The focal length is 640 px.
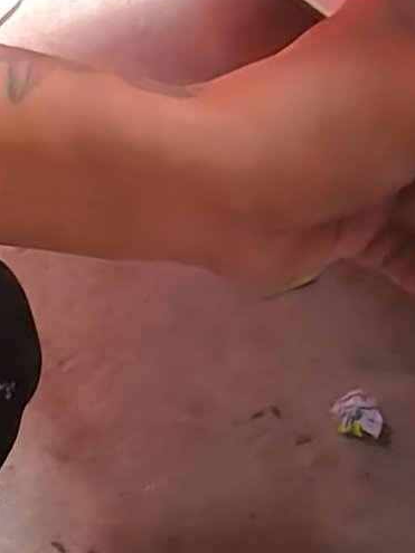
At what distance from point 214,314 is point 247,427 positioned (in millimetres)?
157

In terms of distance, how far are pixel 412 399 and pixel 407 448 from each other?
62 millimetres

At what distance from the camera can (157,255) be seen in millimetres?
218

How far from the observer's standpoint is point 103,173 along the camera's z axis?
0.20 m

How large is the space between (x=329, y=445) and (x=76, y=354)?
288 mm

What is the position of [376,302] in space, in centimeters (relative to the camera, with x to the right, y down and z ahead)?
(20.4, 3.8, 82.6)

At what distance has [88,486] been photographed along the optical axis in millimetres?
590

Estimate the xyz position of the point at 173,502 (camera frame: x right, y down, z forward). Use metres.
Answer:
(-0.031, 0.218, 0.588)

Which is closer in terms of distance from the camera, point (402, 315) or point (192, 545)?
point (192, 545)

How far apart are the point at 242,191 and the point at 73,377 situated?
0.52 m

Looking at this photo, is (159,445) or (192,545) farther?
(159,445)

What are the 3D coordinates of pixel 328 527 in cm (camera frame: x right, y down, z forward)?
(11.5, 23.8, 58.7)

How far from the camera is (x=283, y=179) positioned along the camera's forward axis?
0.618ft

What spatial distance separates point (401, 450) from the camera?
667mm

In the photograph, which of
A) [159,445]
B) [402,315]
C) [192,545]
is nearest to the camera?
[192,545]

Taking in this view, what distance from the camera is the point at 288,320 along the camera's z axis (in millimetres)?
788

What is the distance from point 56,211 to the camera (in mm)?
210

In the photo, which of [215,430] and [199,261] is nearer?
[199,261]

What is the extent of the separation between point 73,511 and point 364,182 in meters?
0.48

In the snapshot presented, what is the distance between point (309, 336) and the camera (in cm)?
77.4

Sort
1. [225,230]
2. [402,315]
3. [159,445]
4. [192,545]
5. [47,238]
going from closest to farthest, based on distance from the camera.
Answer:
[225,230]
[47,238]
[192,545]
[159,445]
[402,315]

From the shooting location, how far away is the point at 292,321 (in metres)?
0.79

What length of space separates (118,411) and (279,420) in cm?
17.1
